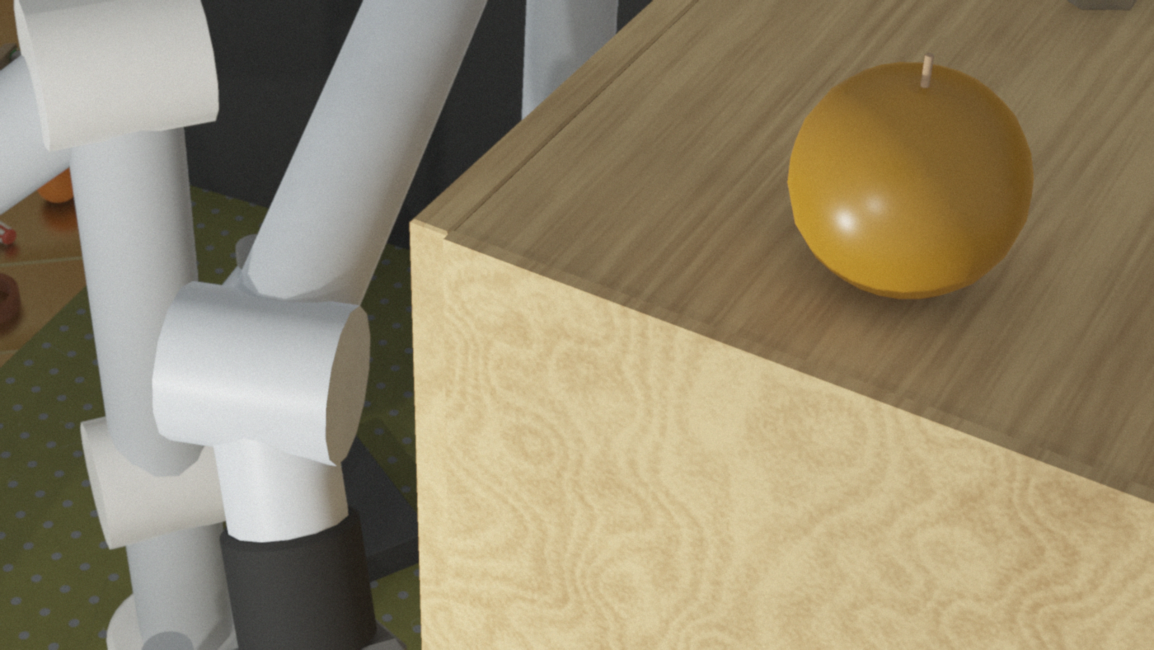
Would you say point x=421, y=413 or point x=187, y=325 is farther from the camera? Tell me briefly. Between point x=187, y=325 and point x=421, y=413, the one that lies farther from the camera is point x=187, y=325.
Compared with point x=518, y=336, is point x=98, y=425 farther from the camera? Yep.
What depth would a depth sensor at the camera report for point x=387, y=496? Tell me briefly. The distance from the camera to point x=387, y=496 is 1.46 m.
For point x=199, y=254 and point x=394, y=489, which is farther from the camera? Tell me briefly. Comparing how far point x=199, y=254 and point x=394, y=489 are from the camera, the farther is point x=199, y=254.
Let me check the distance from point x=387, y=496 to point x=421, y=413. Tell me briefly. The estimated distance from point x=421, y=413 to point x=387, y=496 is 0.78 m.
